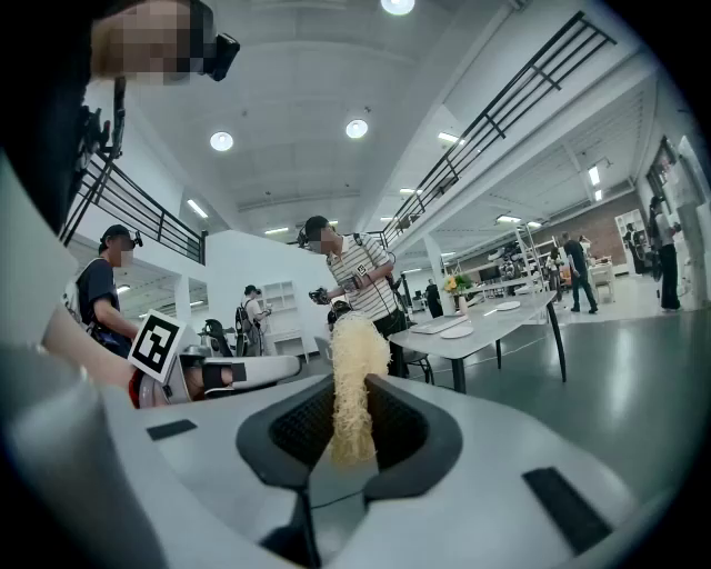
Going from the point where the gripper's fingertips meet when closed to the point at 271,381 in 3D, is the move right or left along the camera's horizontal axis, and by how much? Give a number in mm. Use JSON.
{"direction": "left", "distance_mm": 78}

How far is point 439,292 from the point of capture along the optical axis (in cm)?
398.2

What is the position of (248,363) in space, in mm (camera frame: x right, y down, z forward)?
(-105, 75, 142)

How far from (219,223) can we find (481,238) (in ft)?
27.188

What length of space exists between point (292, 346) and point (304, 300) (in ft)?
3.511

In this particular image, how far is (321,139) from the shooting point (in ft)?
11.430

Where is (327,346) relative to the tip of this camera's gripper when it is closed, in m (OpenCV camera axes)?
(-0.218, 0.414, 1.203)

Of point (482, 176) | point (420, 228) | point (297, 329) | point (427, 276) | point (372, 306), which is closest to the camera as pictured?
point (372, 306)

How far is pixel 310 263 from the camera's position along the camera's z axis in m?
4.022

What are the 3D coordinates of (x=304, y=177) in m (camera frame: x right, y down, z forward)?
(-1.606, -3.575, 4.710)

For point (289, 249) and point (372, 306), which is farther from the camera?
point (289, 249)

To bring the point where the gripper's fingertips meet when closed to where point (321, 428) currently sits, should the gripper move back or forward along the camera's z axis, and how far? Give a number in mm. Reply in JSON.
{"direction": "back", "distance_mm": 27}

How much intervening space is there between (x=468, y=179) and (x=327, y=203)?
5.040 metres

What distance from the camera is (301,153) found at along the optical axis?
3826mm

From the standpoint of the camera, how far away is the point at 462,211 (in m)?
3.085

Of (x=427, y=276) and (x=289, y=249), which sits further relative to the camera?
(x=427, y=276)

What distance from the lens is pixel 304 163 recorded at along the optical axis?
13.757ft

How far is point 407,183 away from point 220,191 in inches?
231.53

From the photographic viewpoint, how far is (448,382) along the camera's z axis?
146.1cm

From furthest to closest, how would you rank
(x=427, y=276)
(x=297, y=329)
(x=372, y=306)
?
(x=427, y=276) → (x=297, y=329) → (x=372, y=306)

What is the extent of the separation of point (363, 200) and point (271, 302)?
5.049 metres

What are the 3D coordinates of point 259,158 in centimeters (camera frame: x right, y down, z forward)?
(-263.9, -359.8, 358.7)

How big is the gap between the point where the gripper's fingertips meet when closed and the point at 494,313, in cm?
106.6

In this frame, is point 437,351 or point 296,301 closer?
point 437,351

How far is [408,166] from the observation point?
13.599 ft

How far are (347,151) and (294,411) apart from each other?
559.3 centimetres

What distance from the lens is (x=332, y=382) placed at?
0.095 meters
